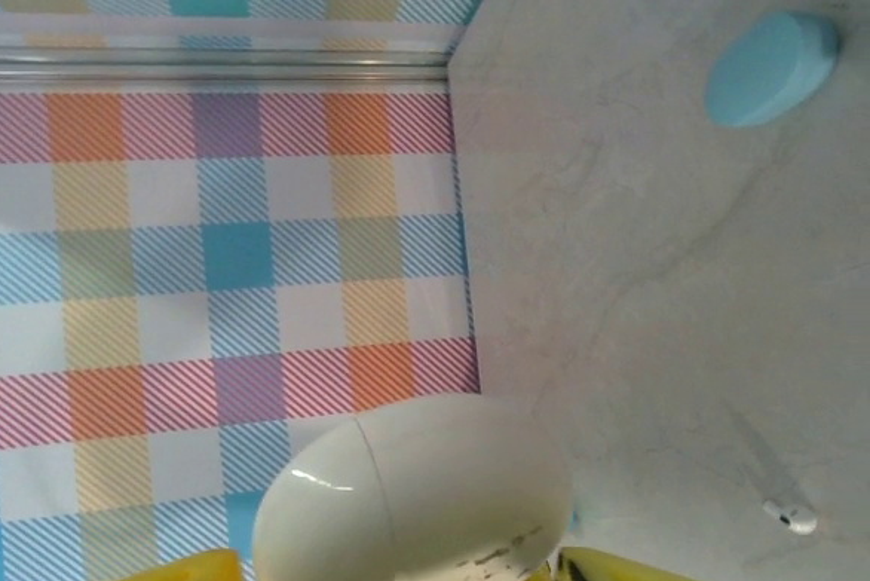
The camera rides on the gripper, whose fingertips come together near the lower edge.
[INFO] gripper advance to level with the pale blue oval case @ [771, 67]: 23.5 centimetres.
[INFO] Vertical gripper aim correction toward the pale blue oval case (wrist cam): Up.
[INFO] gripper advance to level with the tiny white earbud: 16.8 centimetres.
[INFO] the tiny white earbud left-right relation to gripper: Right.
[INFO] L/R of the pale blue oval case w.r.t. gripper: Right.
